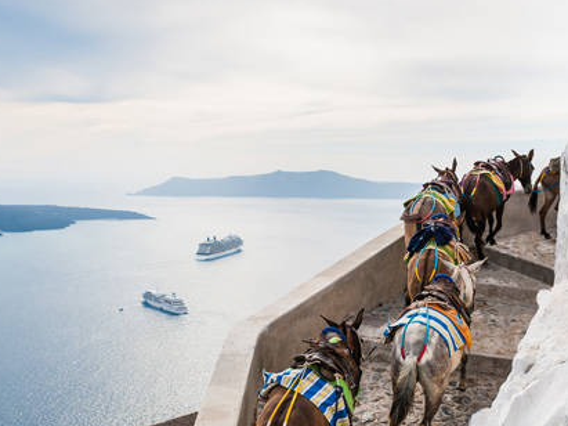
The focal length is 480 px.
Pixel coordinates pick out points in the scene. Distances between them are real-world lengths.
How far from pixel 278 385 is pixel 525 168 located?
937 centimetres

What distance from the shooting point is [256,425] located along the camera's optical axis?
3.88 metres

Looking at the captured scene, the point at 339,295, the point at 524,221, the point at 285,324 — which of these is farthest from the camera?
the point at 524,221

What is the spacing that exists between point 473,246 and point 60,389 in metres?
72.1

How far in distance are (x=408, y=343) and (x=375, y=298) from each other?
4.38 m

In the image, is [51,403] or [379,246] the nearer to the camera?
[379,246]

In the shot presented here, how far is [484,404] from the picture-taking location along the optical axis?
5996 millimetres

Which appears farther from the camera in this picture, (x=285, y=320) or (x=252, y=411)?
(x=285, y=320)

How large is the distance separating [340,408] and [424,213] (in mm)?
4528

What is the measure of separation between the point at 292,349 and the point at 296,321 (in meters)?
0.38

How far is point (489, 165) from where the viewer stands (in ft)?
31.5

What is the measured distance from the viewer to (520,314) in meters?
8.28

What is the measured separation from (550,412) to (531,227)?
1163 cm

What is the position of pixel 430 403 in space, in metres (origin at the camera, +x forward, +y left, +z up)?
(4.69, -1.47, -1.92)

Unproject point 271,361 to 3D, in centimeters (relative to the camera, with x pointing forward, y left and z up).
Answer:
(607, 16, -193)

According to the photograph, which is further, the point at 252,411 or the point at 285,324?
the point at 285,324

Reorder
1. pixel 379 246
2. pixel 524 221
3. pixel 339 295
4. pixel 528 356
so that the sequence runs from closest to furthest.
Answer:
1. pixel 528 356
2. pixel 339 295
3. pixel 379 246
4. pixel 524 221

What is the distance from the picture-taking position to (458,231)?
838 cm

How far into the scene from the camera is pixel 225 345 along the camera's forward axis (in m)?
5.50

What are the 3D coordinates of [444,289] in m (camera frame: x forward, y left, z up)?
(5.45, -1.84, -0.89)

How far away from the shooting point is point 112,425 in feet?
193

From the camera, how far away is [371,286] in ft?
28.9

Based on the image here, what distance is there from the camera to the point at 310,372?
4.15 metres
